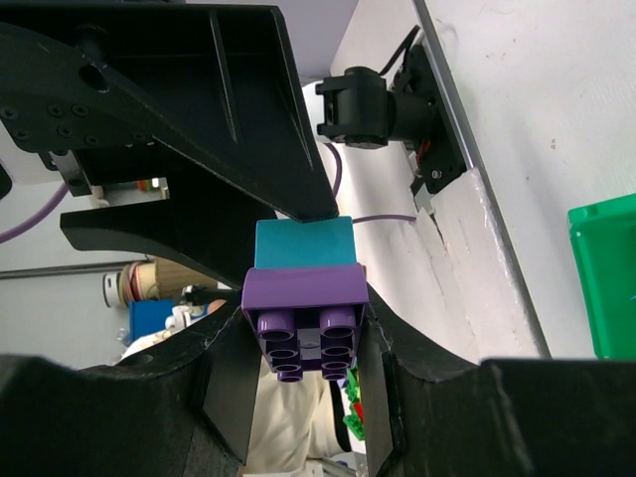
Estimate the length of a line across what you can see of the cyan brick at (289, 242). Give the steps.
Physical span ≈ 3.2 cm
Edges: (255, 244), (354, 240)
Span in pixels = √((354 - 255)² + (244 - 240)²) = 99 px
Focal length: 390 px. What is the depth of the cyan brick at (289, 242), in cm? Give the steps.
Distance from the camera = focal length × physical span / span in pixels = 390 × 3.2 / 99 = 12.6 cm
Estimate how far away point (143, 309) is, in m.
2.26
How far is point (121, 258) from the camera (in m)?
2.52
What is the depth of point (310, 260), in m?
0.12
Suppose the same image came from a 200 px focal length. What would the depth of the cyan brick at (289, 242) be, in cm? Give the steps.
Distance from the camera = focal length × physical span / span in pixels = 200 × 3.2 / 99 = 6.5 cm
